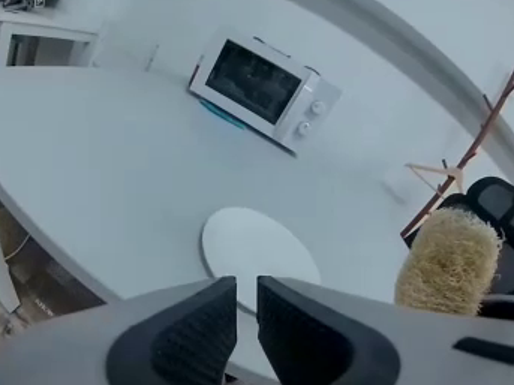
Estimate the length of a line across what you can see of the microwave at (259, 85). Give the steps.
Physical size ~ 42.6 cm
Edge pixels: (203, 52), (321, 122)
Size in the image = sqrt((321 - 203)**2 + (122 - 52)**2) = 137 px
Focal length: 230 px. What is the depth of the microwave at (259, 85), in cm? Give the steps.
Distance from the camera = focal length * physical size / size in the image = 230 * 42.6 / 137 = 71.5 cm
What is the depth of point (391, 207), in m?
1.191
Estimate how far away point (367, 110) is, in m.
1.055
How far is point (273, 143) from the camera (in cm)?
74.3
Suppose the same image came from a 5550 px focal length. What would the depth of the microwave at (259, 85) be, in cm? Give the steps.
Distance from the camera = focal length * physical size / size in the image = 5550 * 42.6 / 137 = 1725.8 cm
